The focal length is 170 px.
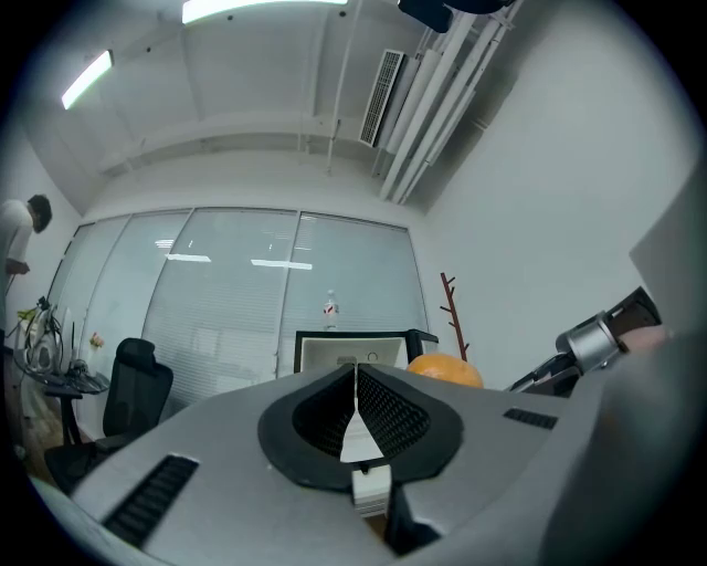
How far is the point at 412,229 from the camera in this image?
161.3 centimetres

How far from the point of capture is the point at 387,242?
4.826 feet

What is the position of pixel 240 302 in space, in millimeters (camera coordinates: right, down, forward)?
(-757, 131, 969)

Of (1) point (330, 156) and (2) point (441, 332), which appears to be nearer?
(2) point (441, 332)

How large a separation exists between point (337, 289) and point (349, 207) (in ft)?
2.844

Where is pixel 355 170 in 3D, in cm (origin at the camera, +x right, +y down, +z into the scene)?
(-0.1, -139.3, 184.8)

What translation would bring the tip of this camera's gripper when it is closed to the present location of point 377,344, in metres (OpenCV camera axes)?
(0.078, 0.189, 0.517)

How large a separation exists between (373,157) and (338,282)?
1.890 meters

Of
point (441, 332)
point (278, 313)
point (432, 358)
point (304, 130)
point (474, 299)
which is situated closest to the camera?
point (432, 358)

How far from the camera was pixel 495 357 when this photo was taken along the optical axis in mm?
857

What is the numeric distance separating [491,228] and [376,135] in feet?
4.031

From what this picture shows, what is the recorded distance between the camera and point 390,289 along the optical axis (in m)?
1.271

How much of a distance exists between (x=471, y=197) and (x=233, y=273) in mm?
1927

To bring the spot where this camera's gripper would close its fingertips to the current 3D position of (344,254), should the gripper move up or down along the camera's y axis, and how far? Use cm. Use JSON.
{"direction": "up", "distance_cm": 27.4}

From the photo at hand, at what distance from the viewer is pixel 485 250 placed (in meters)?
1.016

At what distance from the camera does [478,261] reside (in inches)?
42.32

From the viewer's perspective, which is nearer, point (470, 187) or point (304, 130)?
point (470, 187)

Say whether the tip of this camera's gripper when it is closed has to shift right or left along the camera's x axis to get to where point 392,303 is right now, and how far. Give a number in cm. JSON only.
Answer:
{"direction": "right", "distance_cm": 27.2}

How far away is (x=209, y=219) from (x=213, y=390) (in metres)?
1.372

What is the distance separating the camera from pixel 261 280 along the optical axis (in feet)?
3.493

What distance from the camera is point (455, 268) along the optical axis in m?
1.309

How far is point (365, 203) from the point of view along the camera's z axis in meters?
1.610

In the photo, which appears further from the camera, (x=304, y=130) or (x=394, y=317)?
(x=304, y=130)

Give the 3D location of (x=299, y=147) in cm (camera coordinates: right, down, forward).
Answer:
(-69.3, -169.5, 169.8)

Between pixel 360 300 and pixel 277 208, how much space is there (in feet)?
3.558

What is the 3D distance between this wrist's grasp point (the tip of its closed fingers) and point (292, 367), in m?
0.973

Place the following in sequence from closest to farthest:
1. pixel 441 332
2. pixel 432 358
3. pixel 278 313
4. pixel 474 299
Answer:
pixel 432 358 < pixel 278 313 < pixel 474 299 < pixel 441 332
